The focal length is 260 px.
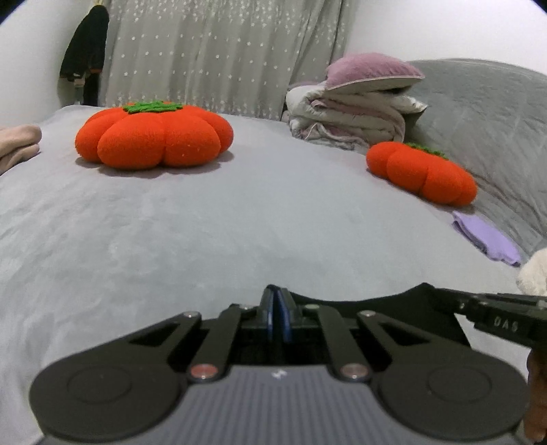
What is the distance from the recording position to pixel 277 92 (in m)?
2.180

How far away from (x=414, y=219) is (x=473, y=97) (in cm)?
82.6

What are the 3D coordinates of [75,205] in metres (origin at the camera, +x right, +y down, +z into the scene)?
(-0.301, -0.047, 0.286)

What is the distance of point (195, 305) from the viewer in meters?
0.207

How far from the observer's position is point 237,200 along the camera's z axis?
40.0 centimetres

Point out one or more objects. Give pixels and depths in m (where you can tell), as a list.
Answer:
- mauve pillow (373, 70): 0.811 m
- smaller orange pumpkin cushion (422, 173): 0.611 m
- grey quilted headboard (485, 113)
- star-patterned curtain (219, 51): 1.849 m
- grey bed cover (239, 223): 0.342 m
- folded lilac cloth (485, 240): 0.467 m

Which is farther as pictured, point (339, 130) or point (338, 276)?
point (339, 130)

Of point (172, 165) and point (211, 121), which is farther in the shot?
point (211, 121)

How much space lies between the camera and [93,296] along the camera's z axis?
178 mm

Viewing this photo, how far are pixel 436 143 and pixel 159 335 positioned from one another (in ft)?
4.002

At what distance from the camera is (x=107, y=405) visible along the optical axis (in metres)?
0.038

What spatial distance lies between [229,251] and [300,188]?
26.5cm

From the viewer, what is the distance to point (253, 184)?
1.548ft

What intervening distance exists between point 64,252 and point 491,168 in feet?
3.731

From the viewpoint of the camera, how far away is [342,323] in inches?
3.56

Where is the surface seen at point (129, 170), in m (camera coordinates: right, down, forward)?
(-0.287, -0.126, 0.417)

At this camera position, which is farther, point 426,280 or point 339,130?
point 339,130

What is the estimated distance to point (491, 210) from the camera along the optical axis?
0.629m
